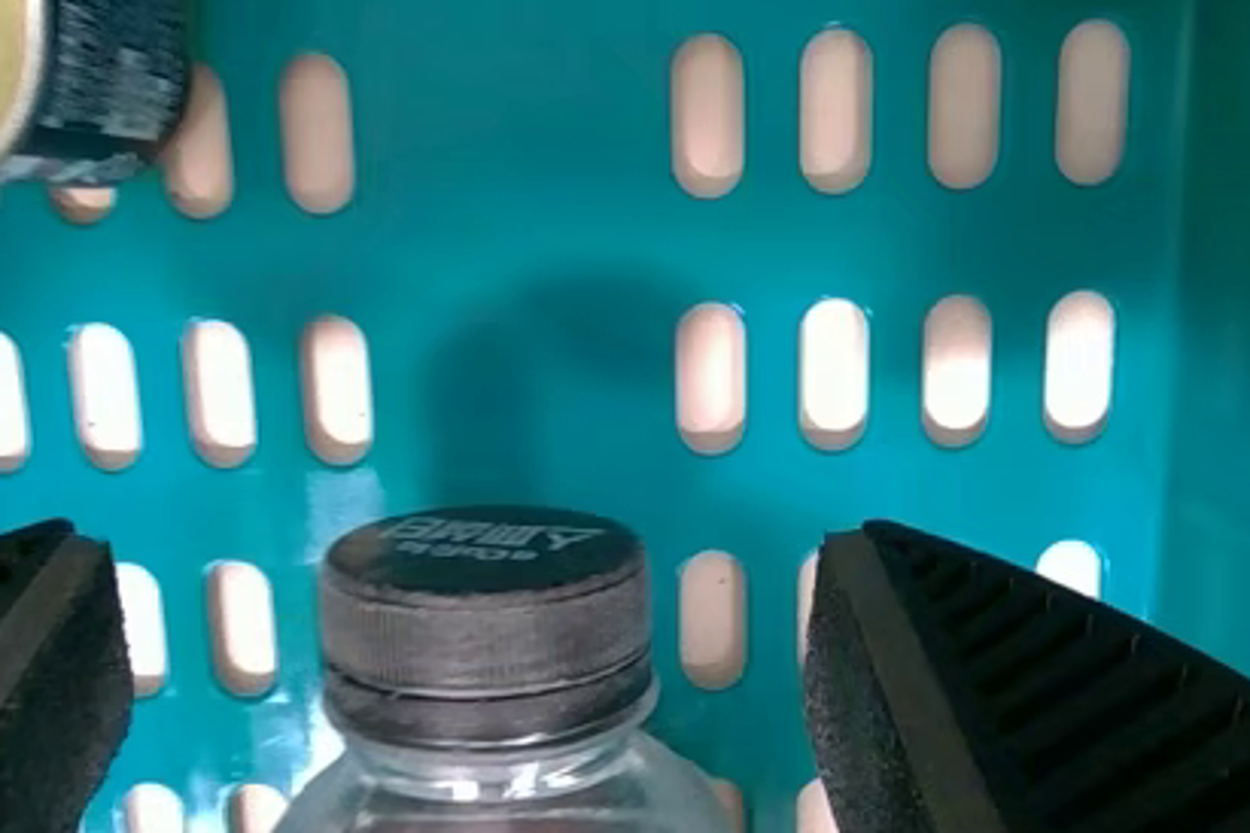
> Can you estimate how wide the round black cap actually is, in inches?
1.5
> Give an estimate of the distance between the round black cap at [475, 627] and the basket at [482, 332]. Measure in inches.
2.4
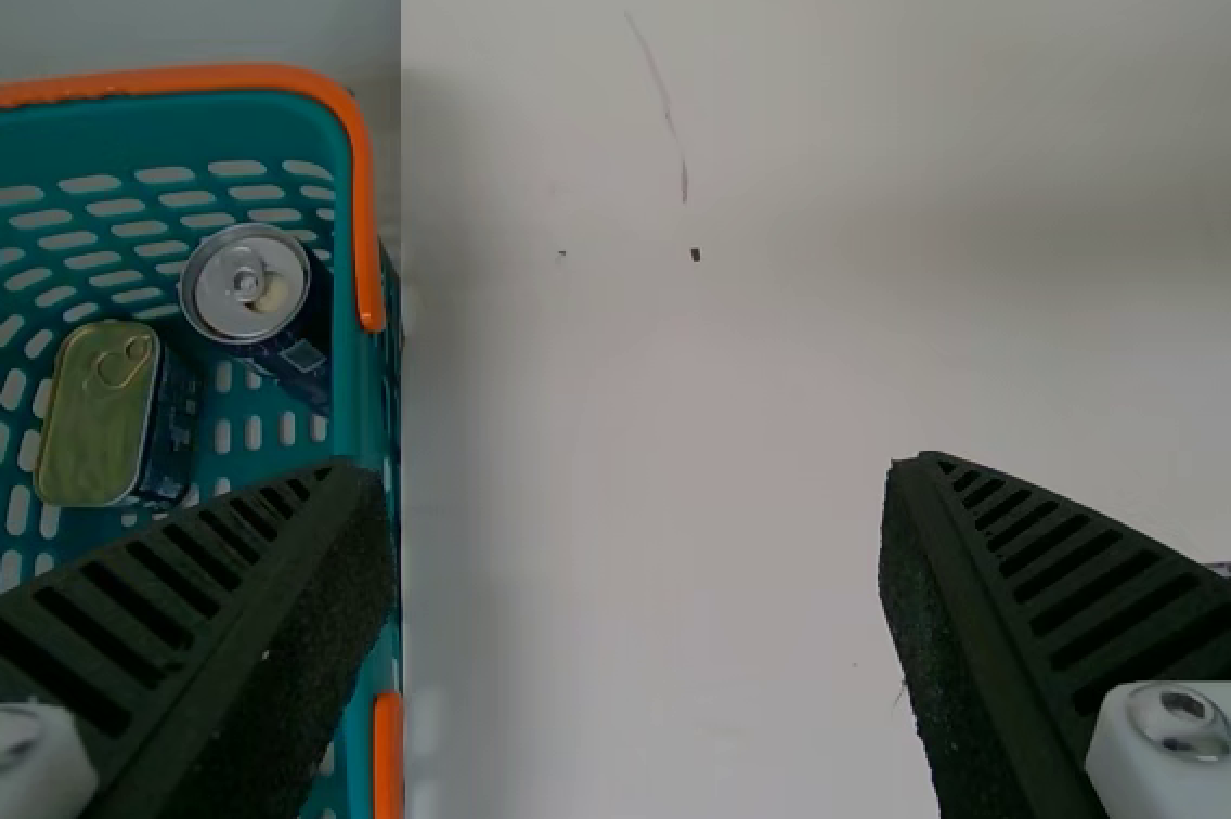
> Give an estimate of the distance between the basket at [122, 165] and the can at [122, 404]. Measure in inches.
5.3
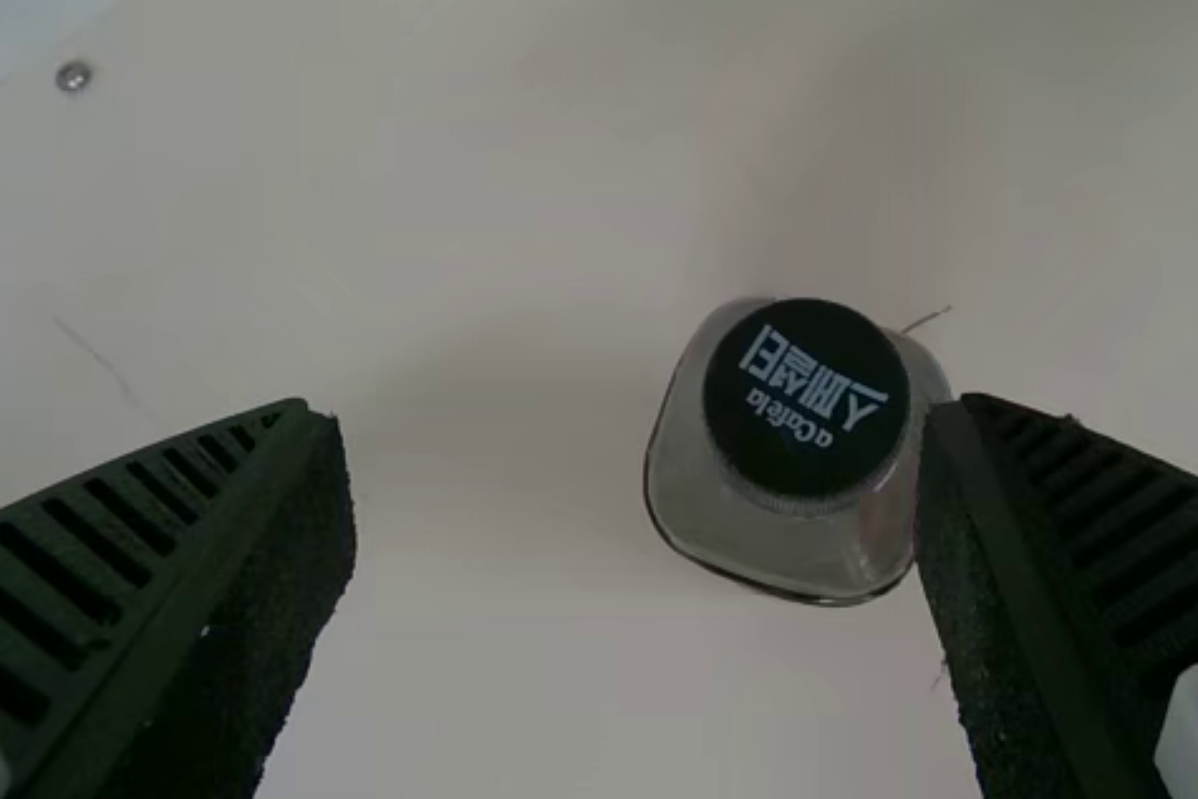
> Give an estimate of the distance between the bottle at [780, 472] and the round black cap at [808, 389]. Measure in inches.
0.6
